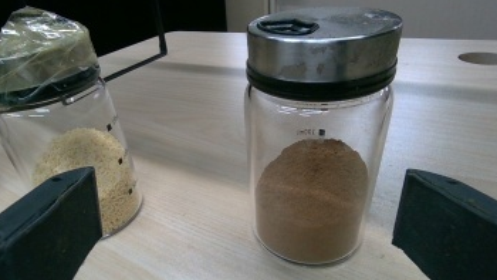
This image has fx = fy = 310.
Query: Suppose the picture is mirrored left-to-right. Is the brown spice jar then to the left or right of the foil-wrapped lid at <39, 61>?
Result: Left
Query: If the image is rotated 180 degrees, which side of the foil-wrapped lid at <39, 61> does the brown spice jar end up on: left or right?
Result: Left
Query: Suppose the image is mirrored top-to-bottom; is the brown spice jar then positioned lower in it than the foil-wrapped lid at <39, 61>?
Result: No
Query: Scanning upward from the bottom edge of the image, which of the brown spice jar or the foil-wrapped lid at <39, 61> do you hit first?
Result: The brown spice jar
